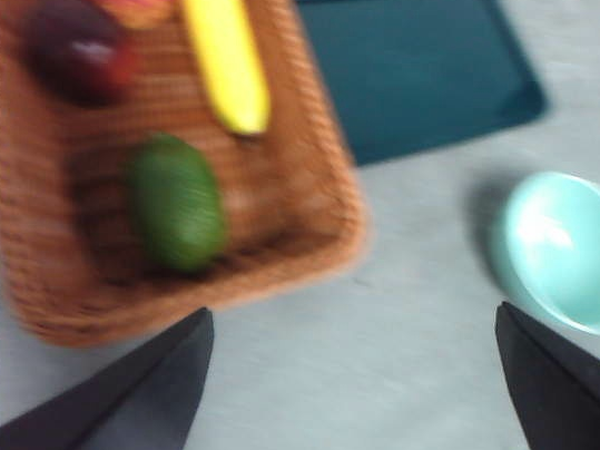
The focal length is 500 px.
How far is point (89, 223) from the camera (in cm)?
32.0
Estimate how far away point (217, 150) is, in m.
0.36
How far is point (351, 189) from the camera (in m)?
0.33
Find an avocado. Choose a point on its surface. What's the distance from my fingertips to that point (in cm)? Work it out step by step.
Where the fingertips would meet: at (360, 319), depth ≈ 12.3 cm
Avocado: at (176, 203), depth ≈ 28.8 cm
Forward = object depth − fingertip depth = 28.8 − 12.3 = 16.5 cm
Right of the fingertips ≈ -10.3 cm
Down from the fingertips ≈ -2.7 cm
Distance = √(forward² + right² + down²) = √(16.5² + (-10.3)² + (-2.7)²) = 19.6 cm
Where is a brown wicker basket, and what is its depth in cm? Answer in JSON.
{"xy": [316, 209], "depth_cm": 34.4}
